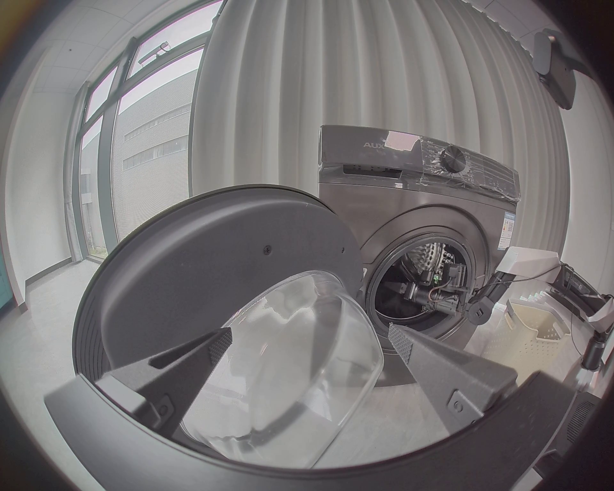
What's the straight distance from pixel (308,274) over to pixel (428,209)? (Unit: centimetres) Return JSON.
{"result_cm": 31.4}
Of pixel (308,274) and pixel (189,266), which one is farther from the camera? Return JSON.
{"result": "pixel (308,274)"}
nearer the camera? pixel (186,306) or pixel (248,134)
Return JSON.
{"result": "pixel (186,306)"}
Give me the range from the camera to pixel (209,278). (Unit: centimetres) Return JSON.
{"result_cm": 9.5}
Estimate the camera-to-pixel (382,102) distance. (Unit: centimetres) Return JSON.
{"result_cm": 60.0}
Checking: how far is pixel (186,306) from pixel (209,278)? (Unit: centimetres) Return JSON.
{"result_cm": 2.3}
